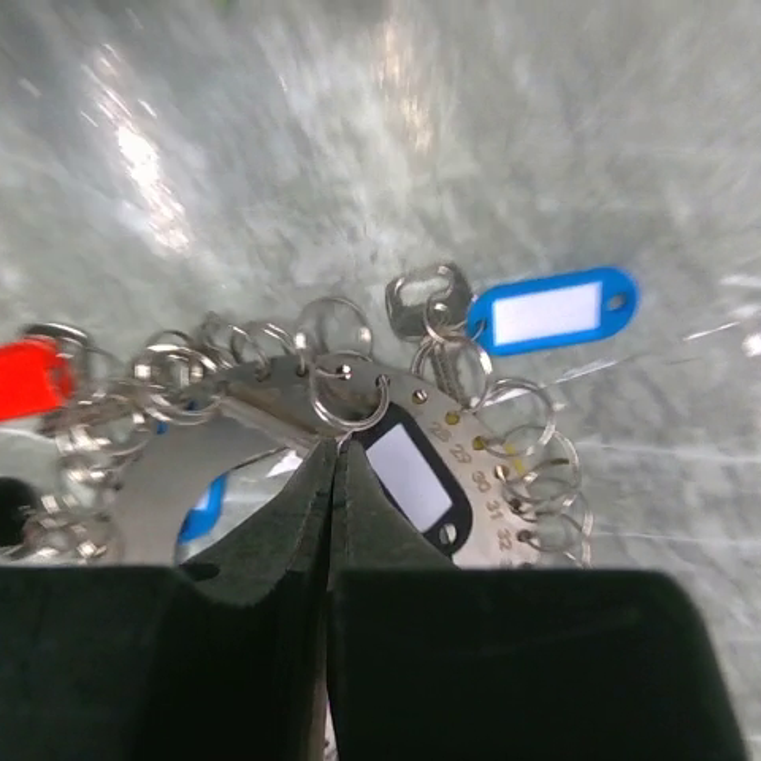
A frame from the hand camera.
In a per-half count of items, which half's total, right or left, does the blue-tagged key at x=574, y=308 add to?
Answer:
right
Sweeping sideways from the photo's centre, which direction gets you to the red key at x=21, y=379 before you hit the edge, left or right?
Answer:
left
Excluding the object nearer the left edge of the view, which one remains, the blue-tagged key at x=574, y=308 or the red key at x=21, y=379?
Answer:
the blue-tagged key
